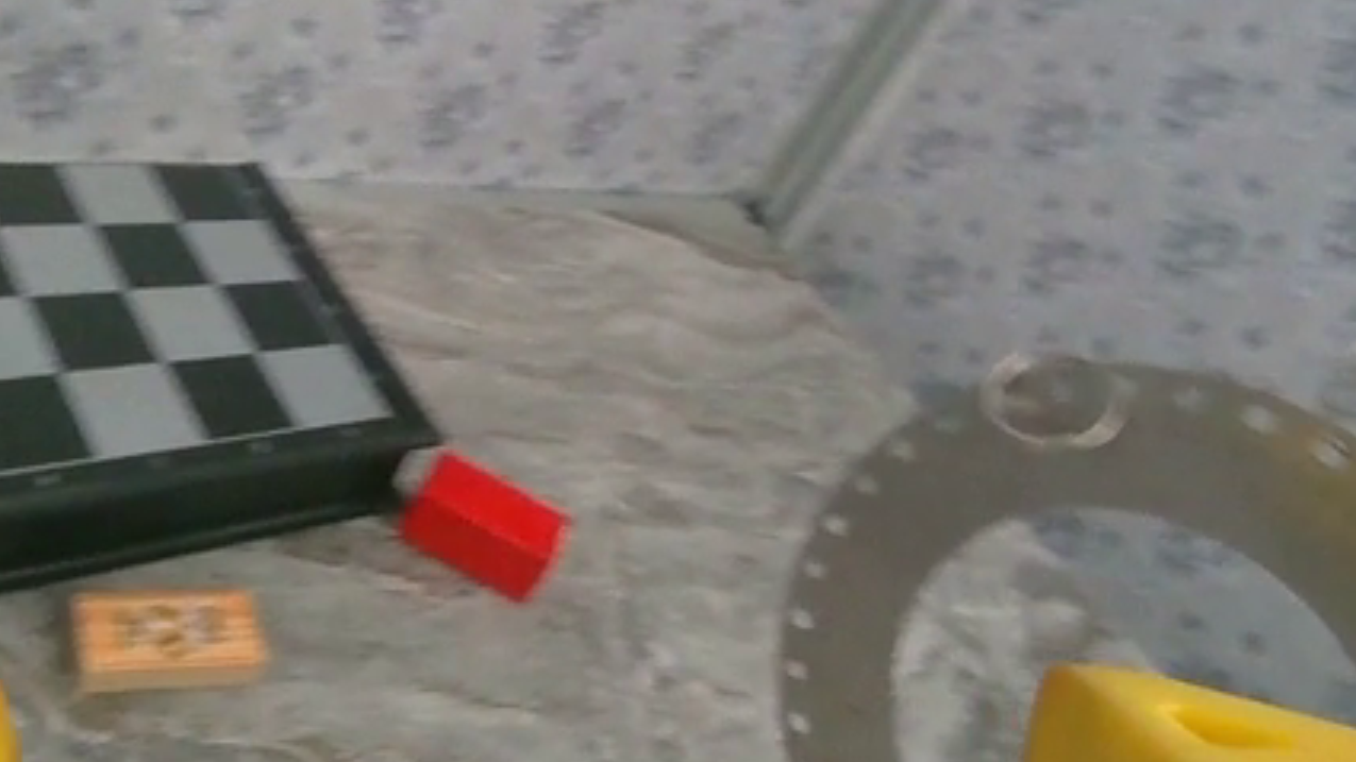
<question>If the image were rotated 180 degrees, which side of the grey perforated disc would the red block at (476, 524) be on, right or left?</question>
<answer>right</answer>
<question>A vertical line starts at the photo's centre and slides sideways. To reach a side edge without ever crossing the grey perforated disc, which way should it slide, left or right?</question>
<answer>left</answer>
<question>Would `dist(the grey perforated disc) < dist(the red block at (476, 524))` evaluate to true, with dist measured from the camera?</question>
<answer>yes</answer>
